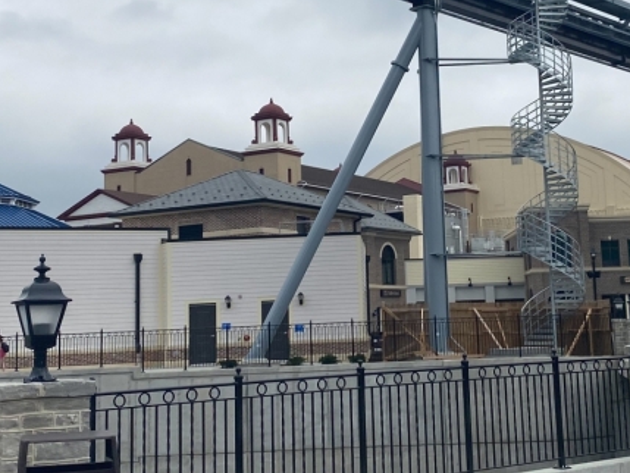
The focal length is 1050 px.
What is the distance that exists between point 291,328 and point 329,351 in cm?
140

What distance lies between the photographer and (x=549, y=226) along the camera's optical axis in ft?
89.8

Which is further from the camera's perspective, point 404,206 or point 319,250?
point 404,206

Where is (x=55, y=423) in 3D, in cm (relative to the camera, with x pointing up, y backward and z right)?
(-152, -898, -212)

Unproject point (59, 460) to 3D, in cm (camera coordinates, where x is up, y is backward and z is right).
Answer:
(-176, -873, -201)

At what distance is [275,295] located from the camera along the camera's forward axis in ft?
114

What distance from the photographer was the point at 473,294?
60.6 m

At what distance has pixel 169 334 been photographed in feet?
115

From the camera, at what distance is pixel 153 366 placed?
31.8 m

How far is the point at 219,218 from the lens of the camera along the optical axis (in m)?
39.0

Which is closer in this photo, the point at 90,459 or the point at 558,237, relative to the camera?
the point at 90,459

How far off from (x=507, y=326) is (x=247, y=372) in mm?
7324

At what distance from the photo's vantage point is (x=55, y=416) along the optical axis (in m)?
9.00

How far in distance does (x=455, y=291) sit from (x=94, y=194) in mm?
24604

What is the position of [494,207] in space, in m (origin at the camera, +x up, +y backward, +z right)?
(1.96, -71.33, 12.29)

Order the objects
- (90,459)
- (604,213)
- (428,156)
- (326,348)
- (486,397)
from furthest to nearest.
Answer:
1. (604,213)
2. (326,348)
3. (428,156)
4. (486,397)
5. (90,459)

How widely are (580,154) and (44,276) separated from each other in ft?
202

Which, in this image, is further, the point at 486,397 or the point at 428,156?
the point at 428,156

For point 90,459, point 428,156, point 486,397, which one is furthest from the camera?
point 428,156

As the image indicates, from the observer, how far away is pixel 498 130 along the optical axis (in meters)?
72.8

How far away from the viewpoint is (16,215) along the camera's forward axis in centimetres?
3916

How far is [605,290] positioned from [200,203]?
2831 cm

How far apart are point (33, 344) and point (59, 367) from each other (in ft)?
70.3
